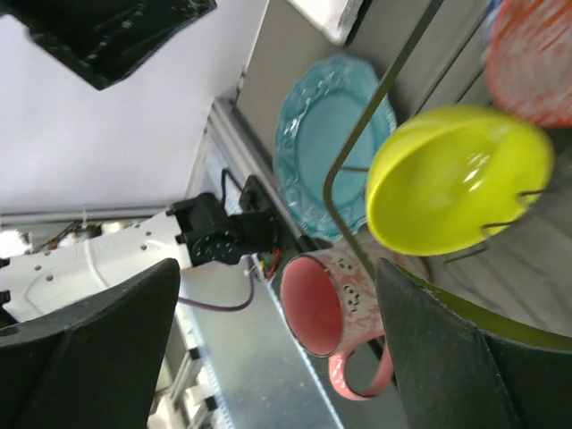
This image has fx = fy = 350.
Prompt: I want to add a text label beside the pink mug on its side away from the gripper. Should it go to the right or left of the pink mug?
Response: Right.

Prompt: Relative to the pink mug, is a leftward gripper move in the camera view a move away from or toward it?
Response: Away from.

